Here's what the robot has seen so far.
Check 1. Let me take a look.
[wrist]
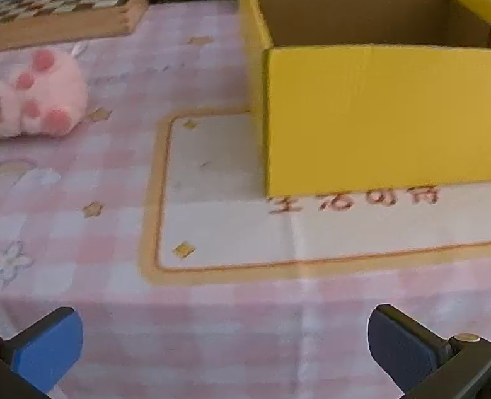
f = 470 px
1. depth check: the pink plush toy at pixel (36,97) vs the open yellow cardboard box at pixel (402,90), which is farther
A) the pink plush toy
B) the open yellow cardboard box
A
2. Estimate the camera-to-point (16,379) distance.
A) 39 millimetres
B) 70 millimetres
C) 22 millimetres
B
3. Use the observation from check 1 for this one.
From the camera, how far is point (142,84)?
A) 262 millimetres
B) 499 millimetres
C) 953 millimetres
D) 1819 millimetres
B
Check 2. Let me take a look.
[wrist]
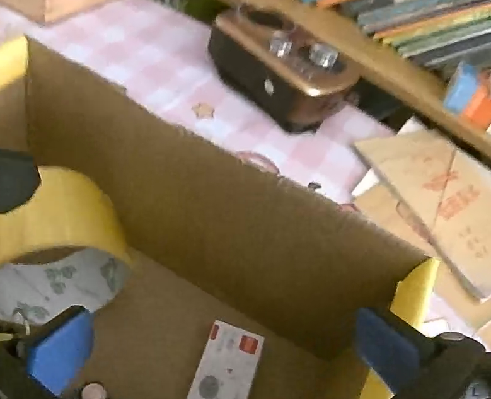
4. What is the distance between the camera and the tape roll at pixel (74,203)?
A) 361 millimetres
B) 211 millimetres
B
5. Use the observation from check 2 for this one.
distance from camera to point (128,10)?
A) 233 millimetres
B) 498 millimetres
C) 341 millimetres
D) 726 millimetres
B
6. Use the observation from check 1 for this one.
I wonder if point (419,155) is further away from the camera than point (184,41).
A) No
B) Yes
A
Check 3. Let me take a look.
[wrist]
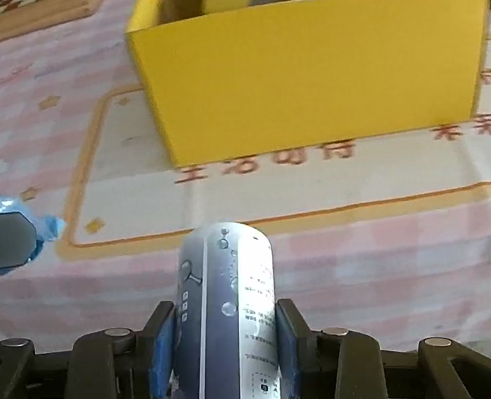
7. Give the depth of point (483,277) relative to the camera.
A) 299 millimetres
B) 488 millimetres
A
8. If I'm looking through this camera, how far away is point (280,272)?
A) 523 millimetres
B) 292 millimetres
B
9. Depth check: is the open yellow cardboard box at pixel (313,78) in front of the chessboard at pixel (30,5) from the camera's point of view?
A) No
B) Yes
B
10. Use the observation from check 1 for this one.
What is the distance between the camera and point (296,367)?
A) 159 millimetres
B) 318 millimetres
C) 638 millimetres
B
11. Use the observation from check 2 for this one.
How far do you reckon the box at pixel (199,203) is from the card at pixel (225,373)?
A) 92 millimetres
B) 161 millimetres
A
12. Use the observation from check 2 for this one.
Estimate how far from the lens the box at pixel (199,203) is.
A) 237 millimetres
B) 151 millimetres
A
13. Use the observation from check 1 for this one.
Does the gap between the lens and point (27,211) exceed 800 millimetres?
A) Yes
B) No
B
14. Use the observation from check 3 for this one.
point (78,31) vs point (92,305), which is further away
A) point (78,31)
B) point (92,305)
A
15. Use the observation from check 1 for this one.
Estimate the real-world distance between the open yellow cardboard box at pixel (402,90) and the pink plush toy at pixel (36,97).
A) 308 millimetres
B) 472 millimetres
A
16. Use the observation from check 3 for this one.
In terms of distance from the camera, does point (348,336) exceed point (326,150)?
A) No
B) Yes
A
